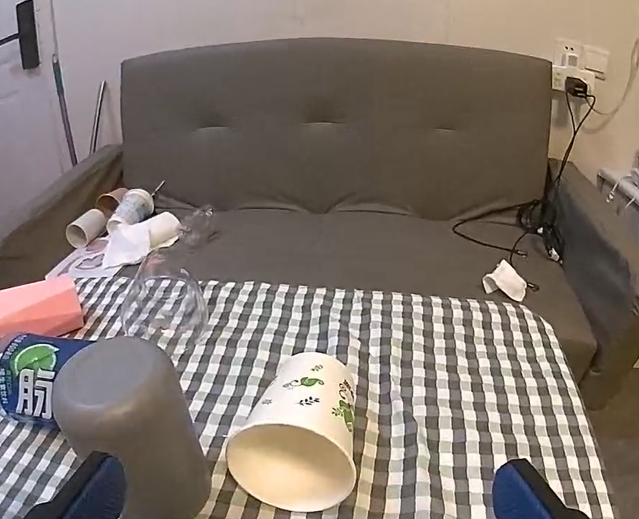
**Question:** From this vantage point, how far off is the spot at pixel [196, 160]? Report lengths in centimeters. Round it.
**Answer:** 115 cm

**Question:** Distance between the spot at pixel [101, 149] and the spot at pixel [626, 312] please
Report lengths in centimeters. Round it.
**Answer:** 139 cm

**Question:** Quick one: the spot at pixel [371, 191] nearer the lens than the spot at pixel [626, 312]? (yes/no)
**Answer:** no

